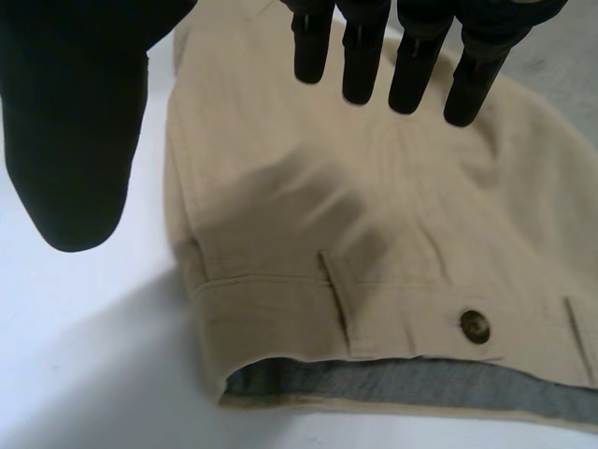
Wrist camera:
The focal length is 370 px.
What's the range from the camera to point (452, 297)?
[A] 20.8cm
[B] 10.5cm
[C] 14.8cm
A
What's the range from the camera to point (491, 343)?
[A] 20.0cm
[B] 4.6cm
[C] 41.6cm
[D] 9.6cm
A
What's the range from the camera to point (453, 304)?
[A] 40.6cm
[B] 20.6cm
B
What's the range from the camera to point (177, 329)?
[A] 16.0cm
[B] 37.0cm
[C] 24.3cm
A
